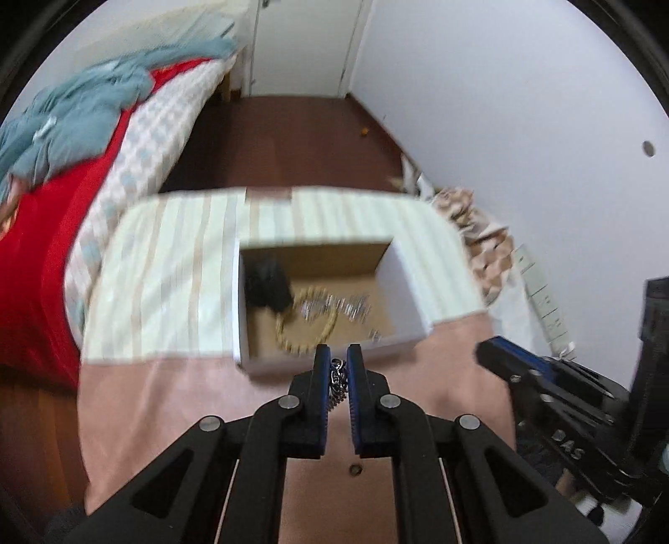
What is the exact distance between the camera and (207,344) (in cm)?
25.3

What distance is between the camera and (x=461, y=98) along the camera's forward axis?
0.823m

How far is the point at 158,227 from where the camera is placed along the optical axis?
31.4cm

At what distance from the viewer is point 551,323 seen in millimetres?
636

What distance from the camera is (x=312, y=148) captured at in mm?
1313

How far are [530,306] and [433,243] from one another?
634mm

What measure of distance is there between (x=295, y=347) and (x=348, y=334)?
6.3 centimetres

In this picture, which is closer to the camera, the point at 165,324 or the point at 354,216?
the point at 165,324

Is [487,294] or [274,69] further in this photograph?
[274,69]

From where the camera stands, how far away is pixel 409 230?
1.343 ft

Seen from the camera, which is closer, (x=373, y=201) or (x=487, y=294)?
(x=373, y=201)

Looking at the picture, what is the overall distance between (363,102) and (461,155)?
124.1 cm

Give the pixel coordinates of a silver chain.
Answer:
(338, 378)

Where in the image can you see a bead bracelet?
[307, 334]

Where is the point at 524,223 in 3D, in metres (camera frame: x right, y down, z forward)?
(0.665, -0.213, 0.710)

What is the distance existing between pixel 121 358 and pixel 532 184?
110.5 centimetres

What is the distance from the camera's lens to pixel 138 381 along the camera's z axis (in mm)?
205

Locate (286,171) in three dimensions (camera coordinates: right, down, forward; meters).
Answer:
(-0.247, -0.549, 1.154)

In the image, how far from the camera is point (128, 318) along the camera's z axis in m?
0.238

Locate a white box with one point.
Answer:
(326, 288)
